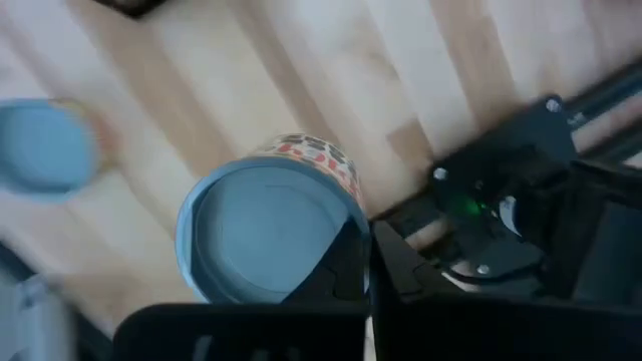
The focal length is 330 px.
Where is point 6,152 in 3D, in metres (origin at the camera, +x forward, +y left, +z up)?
(0.213, 0.210, 0.020)

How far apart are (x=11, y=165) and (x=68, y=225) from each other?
0.190 feet

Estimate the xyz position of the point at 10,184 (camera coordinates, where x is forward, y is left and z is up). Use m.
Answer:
(0.218, 0.211, -0.001)

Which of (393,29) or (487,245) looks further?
(487,245)

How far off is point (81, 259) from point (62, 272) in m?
0.02

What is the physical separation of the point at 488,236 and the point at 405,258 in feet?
0.76

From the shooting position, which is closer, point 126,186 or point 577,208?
point 577,208

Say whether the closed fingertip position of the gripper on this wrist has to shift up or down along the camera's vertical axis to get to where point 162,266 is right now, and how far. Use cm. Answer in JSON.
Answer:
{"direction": "down", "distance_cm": 5.3}

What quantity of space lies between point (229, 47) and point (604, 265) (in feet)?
0.83

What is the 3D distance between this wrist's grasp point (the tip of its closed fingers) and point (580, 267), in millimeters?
131

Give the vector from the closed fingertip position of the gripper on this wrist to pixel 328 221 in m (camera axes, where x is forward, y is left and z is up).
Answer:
(0.005, 0.009, 0.005)

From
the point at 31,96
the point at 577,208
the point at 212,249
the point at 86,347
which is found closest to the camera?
the point at 212,249

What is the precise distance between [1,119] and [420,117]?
0.964ft

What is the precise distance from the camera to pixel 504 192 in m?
0.24

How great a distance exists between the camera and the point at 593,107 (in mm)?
280

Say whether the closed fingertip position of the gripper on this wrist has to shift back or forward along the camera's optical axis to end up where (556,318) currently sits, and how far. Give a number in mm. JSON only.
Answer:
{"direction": "back", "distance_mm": 75}

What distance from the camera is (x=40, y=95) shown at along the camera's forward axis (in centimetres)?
22.3

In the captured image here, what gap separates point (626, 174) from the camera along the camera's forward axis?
0.528 ft

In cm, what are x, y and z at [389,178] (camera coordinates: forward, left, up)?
(28.7, -5.6, 0.3)

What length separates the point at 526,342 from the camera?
3.5cm

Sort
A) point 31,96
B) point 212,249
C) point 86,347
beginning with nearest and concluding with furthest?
point 212,249
point 31,96
point 86,347

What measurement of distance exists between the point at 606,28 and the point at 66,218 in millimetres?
470

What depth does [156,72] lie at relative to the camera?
23.1 centimetres

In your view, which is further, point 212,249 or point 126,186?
point 126,186

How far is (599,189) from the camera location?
165 millimetres

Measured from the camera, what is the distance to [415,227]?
0.28 metres

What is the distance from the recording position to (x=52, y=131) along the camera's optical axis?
21.5 cm
